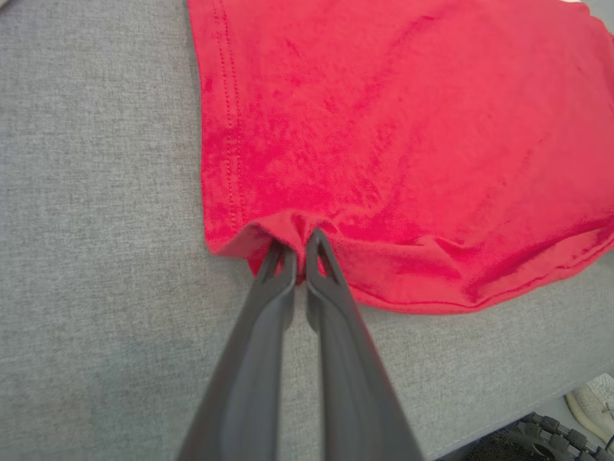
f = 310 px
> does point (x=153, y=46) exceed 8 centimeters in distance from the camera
yes
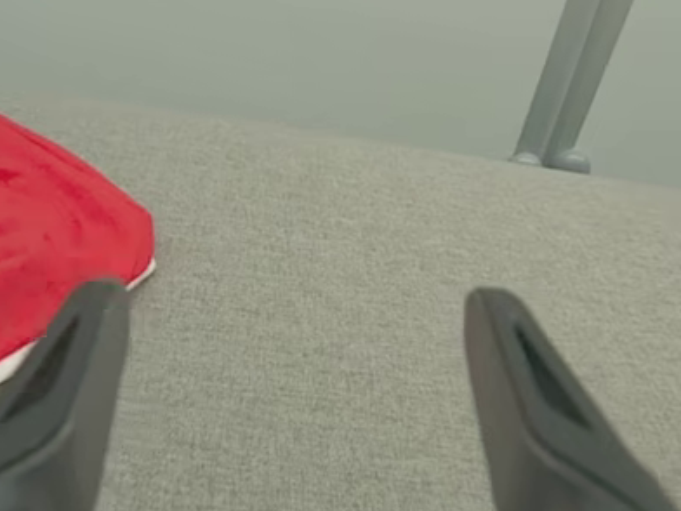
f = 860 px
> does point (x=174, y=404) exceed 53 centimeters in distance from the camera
no
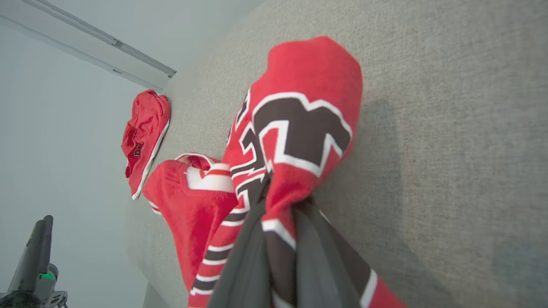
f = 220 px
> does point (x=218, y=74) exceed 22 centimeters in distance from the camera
yes
